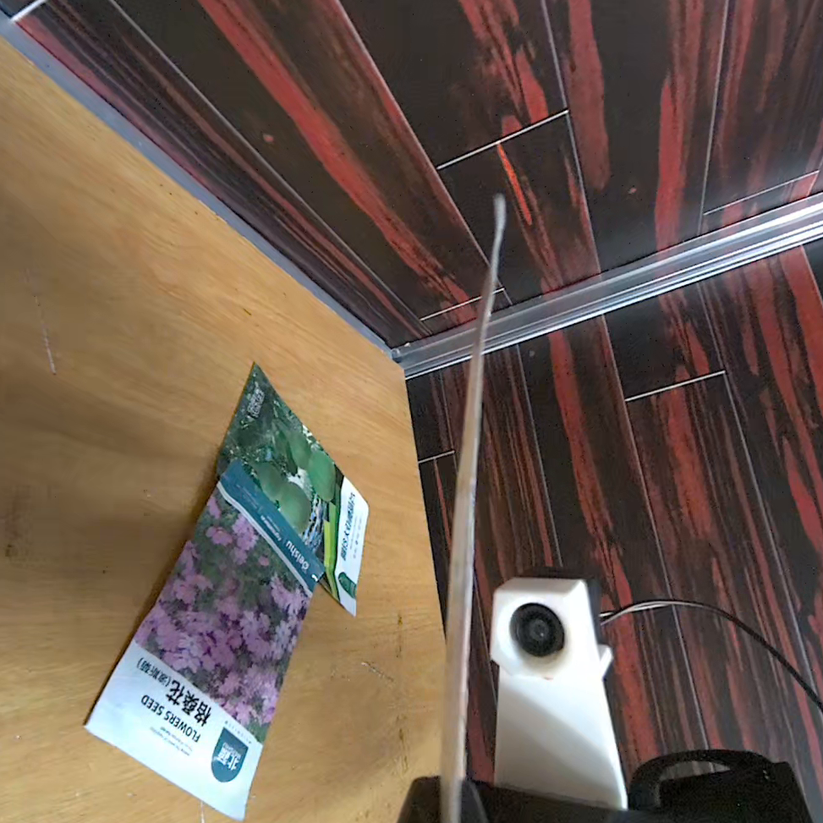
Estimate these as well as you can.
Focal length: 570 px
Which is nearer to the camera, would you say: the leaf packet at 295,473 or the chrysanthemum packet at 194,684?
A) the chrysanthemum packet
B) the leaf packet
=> A
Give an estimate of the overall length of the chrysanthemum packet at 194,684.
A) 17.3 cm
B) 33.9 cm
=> A
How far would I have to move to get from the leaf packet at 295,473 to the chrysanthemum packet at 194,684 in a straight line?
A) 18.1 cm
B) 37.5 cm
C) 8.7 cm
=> A
